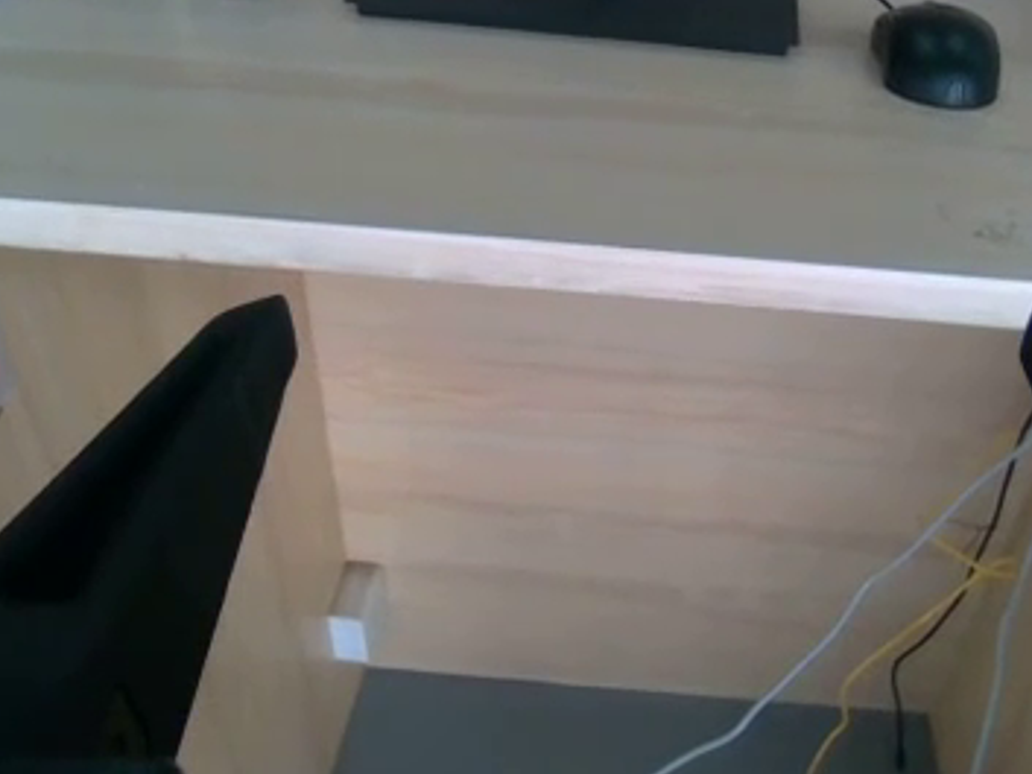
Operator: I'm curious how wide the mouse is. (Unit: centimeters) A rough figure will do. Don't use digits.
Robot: Five centimetres.
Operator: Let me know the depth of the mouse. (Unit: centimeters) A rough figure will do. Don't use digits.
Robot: Forty-one centimetres.
